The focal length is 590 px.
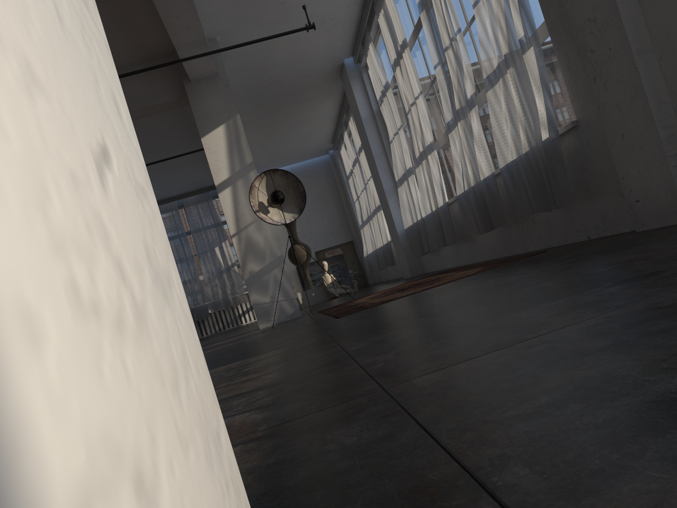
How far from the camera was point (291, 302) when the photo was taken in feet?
25.9

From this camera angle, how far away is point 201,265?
1619 centimetres

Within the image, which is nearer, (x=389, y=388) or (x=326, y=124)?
(x=389, y=388)

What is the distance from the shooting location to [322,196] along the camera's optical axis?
17.0m

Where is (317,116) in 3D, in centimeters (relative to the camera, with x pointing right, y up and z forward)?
(-102, 334, 1296)

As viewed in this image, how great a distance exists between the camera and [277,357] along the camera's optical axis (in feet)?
9.20

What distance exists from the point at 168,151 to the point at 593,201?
9.91 metres

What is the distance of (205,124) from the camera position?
7.90m

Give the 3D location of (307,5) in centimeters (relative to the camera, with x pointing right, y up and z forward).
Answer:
(-76, 351, 788)

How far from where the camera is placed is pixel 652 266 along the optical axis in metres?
1.84

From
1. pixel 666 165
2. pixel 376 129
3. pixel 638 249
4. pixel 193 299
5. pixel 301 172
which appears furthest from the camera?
pixel 301 172

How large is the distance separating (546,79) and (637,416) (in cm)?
402

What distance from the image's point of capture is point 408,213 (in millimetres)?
9449

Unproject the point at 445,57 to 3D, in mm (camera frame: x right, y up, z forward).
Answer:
(875, 2219, 6222)

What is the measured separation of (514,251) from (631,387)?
542 centimetres

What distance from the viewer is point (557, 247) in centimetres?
495

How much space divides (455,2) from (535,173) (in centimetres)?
237

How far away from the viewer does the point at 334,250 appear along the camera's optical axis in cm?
1694

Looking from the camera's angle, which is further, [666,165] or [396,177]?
[396,177]

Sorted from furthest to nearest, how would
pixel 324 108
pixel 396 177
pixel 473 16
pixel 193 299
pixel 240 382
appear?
pixel 193 299 > pixel 324 108 > pixel 396 177 > pixel 473 16 > pixel 240 382

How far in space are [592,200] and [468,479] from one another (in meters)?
4.07

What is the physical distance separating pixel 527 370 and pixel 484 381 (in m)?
0.08

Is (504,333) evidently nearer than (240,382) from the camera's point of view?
Yes
